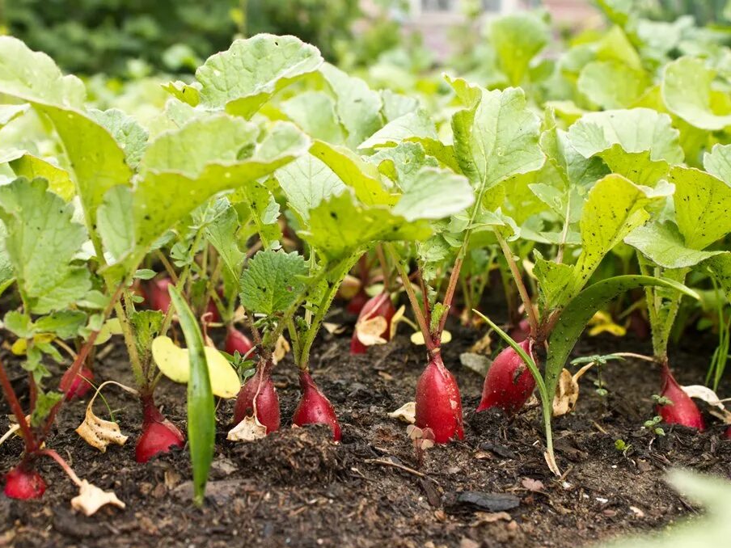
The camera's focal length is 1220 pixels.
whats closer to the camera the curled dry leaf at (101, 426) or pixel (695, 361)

curled dry leaf at (101, 426)

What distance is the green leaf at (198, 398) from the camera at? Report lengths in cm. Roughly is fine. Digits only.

50

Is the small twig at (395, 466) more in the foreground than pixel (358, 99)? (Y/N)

Y

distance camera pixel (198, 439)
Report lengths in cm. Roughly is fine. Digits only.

50

